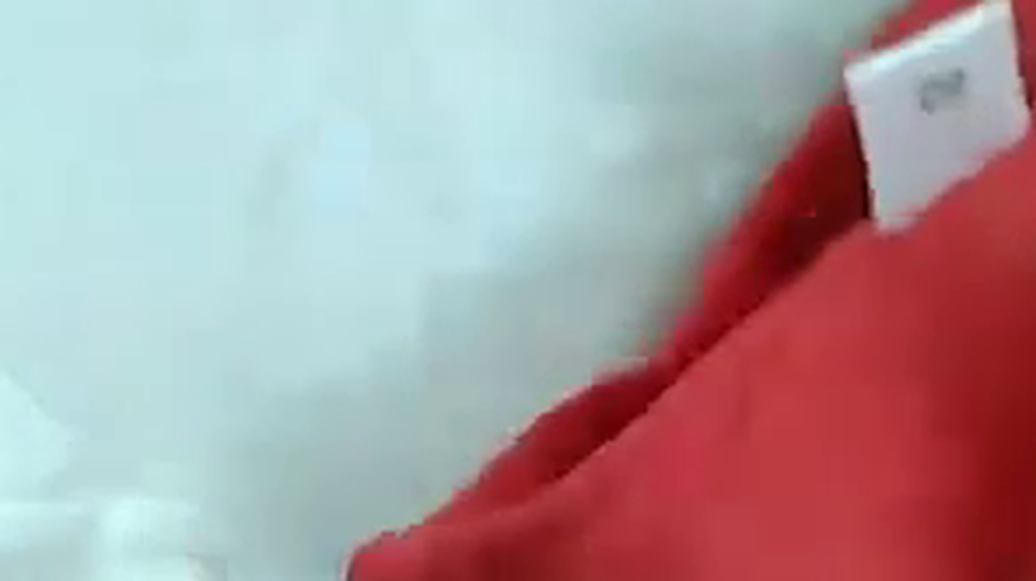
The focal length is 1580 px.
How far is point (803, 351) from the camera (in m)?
0.156
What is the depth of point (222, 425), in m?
0.179
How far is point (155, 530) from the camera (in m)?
0.180
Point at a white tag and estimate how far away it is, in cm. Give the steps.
Location: (936, 110)
Edge pixels: (861, 153), (1020, 71)
Size in the image = sqrt((1020 - 861)^2 + (153 - 71)^2) = 179 px
True size ≈ 1.6 cm
Distance = focal length * true size / size in the image = 1580 * 1.6 / 179 = 14.1 cm
